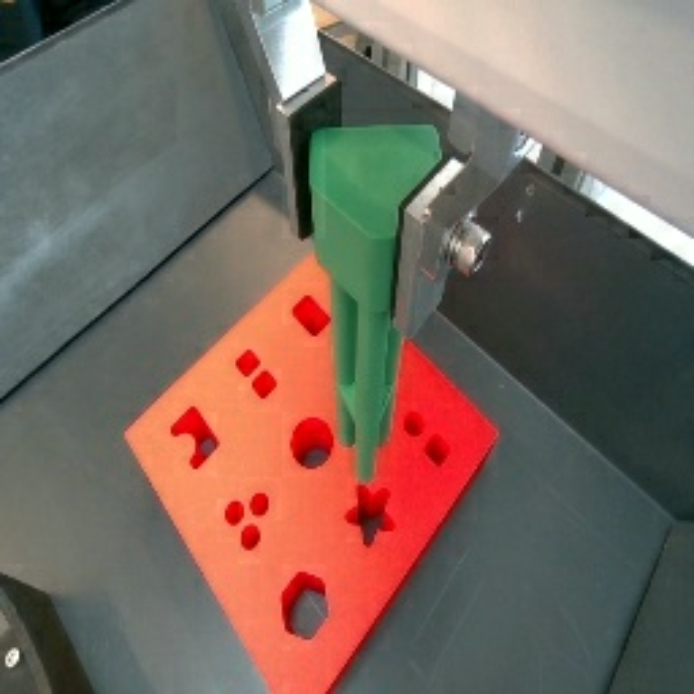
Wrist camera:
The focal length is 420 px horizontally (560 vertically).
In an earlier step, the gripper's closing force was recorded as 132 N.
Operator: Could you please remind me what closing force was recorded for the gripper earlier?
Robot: The recorded closing force was 132 N.
Operator: Where along the depth axis is point <359, 429>, counting from the camera in mm? Number only.
Robot: 181
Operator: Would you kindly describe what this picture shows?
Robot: A metal gripper holds a green piece with long prongs above a red board that has holes of various shapes, resting on a grey surface.
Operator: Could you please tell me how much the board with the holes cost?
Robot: Sorry, the photo can't show that.
Operator: the block at pixel <275, 529> vs point <470, 302>, which is further away
Robot: point <470, 302>
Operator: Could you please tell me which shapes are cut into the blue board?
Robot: The board is actually red, and its holes include a star, a circle and a hexagon.
